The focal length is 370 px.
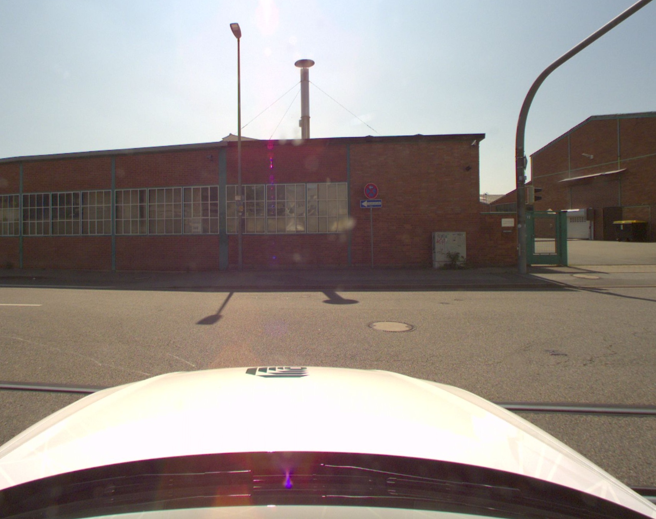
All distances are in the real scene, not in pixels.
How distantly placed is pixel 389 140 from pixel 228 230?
7267 millimetres

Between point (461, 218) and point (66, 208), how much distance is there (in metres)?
17.0

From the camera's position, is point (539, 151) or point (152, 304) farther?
point (539, 151)

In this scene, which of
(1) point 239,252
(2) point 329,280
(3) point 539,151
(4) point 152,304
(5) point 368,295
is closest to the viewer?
(4) point 152,304

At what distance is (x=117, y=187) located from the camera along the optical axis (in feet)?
49.1

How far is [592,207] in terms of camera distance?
30.1 meters

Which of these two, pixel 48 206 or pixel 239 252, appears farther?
pixel 48 206

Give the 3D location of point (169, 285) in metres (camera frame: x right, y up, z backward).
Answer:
(-5.13, -0.85, -11.47)

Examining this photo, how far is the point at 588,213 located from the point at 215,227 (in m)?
26.8

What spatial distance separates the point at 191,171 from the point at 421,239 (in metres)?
9.65

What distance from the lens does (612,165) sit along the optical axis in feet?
92.6

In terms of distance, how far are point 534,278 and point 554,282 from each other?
69 cm

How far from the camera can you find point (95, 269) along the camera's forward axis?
15.4 meters

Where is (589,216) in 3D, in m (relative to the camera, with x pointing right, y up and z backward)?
(18.23, 3.16, -29.61)

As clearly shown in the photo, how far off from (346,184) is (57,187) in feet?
42.8

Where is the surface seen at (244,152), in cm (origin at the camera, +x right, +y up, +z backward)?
(-341, 426, -1450)

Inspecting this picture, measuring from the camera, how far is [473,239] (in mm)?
15386

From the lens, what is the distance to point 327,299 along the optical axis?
9.33 metres

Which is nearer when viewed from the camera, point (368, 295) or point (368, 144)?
point (368, 295)

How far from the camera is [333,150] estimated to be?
48.4 ft

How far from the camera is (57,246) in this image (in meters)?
15.4

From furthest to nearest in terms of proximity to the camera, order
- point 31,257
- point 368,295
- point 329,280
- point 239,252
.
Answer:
1. point 31,257
2. point 239,252
3. point 329,280
4. point 368,295

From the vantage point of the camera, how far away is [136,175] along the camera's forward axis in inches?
584
